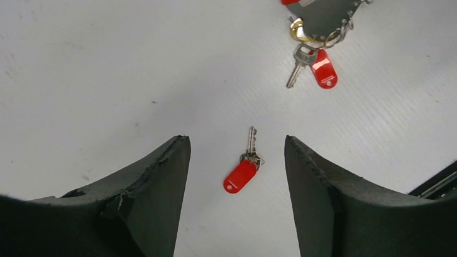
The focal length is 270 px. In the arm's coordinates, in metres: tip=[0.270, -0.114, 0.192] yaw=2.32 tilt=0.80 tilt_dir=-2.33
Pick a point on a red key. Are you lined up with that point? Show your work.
Red key: pixel (245, 170)
Spot straight below the gripper: (248, 111)
Gap right in the picture ≈ -0.002 m
Gap up in the picture ≈ -0.069 m
Picture right, in the arm's axes = (cos(yaw), sin(yaw)) = (cos(2.32), sin(2.32)) = (-0.681, 0.732)
Picture up, in the arm's axes = (-sin(yaw), cos(yaw)) = (-0.732, -0.681)
Move = gap right · picture right + gap up · picture up = -0.002 · (-0.681, 0.732) + (-0.069) · (-0.732, -0.681) = (0.052, 0.046) m
New position = tip + move = (0.270, -0.114) + (0.052, 0.046) = (0.322, -0.068) m
Distance to move = √(0.052² + 0.046²) = 0.069 m
Lined up (within 0.02 m)? 0.069 ≥ 0.02, so no
